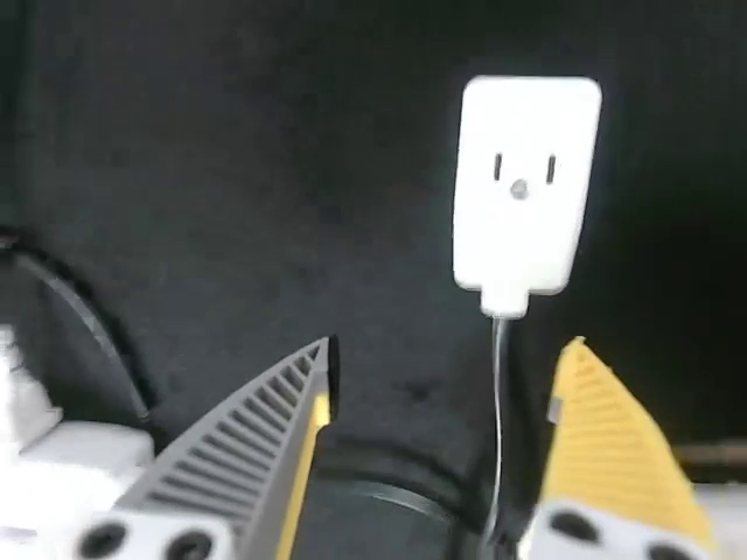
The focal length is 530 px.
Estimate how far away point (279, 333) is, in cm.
16.7
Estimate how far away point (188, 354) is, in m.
0.175
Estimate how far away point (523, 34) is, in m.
0.134
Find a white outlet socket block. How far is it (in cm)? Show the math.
Location: (528, 133)
Edge pixels: (512, 317), (534, 77)
Size in the image = √((534 - 512)² + (317 - 77)²) = 241 px
Physical size ≈ 5.5 cm
Distance from the camera = focal length × physical size / size in the image = 530 × 5.5 / 241 = 12.1 cm
